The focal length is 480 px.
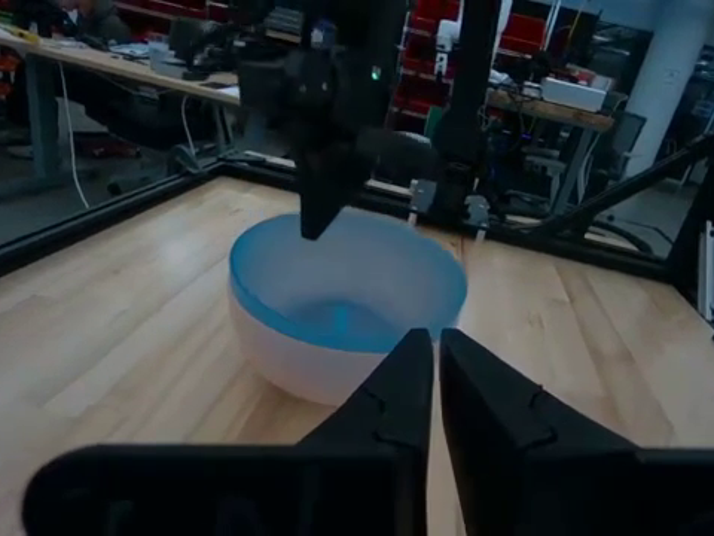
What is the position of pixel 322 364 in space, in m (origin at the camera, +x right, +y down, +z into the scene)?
(-0.021, 0.061, 0.308)

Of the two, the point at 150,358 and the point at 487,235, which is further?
the point at 487,235

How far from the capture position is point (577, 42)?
4.478 meters

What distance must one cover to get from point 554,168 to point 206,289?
2.724 meters

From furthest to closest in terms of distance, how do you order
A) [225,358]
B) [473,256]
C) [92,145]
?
1. [92,145]
2. [473,256]
3. [225,358]

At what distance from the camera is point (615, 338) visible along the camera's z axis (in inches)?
20.59

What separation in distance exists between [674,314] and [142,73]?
2.362 meters

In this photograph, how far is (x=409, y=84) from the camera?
14.680 feet

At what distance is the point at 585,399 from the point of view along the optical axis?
407mm

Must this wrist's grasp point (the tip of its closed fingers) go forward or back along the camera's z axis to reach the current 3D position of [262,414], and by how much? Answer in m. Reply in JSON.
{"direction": "forward", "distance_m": 0.226}

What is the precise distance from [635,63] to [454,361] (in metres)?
5.676

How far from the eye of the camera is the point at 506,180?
300.9cm

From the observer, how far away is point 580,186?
2.612 metres

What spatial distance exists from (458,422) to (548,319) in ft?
1.630

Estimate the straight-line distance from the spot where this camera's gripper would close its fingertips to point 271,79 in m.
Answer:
0.283

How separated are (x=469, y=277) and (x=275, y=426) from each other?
35.5 cm

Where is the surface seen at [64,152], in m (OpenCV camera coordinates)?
(-1.974, -0.781, 3.429)

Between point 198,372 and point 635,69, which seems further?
point 635,69

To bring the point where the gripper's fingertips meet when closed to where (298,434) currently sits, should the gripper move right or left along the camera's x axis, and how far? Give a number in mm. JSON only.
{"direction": "left", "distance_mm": 58}

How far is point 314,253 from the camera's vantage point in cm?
42.9

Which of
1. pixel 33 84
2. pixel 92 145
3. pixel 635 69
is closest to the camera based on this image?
pixel 33 84

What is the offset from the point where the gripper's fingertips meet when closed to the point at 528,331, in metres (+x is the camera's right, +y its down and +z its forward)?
(0.165, 0.048, 0.393)

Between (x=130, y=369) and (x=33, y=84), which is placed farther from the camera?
(x=33, y=84)

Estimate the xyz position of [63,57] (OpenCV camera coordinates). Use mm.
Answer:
(-1369, -985, 2368)

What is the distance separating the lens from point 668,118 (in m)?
4.572

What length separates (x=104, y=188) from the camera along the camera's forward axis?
327.8 centimetres

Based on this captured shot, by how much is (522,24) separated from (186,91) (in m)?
3.435
